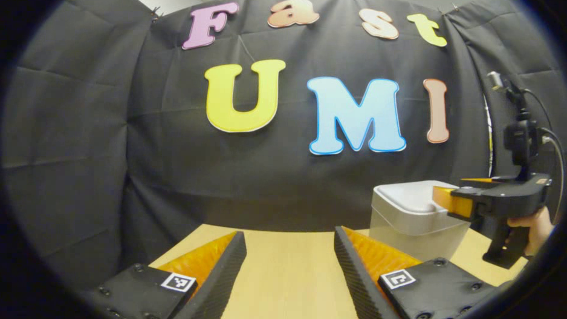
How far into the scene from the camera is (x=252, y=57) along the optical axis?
726mm

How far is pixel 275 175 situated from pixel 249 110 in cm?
31.3

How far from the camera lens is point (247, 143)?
0.751 m

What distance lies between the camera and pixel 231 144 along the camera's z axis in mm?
752

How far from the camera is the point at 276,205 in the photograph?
2.554ft

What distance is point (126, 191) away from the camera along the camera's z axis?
75.4 cm

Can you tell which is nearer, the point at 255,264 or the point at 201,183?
the point at 255,264

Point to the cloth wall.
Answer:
(82, 136)

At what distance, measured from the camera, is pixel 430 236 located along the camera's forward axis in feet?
0.807

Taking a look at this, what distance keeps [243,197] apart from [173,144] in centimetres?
40.4

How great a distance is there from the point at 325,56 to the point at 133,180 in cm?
113.9

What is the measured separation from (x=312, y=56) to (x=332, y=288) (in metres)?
0.962

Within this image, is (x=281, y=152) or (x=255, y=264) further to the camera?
(x=281, y=152)

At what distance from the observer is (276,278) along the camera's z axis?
480 mm

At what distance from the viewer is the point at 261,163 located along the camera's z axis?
0.759 meters

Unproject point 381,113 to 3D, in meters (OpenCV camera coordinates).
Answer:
(0.400, -0.206, 0.692)

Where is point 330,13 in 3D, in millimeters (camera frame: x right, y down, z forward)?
(239, -839, 696)

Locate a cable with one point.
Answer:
(560,158)
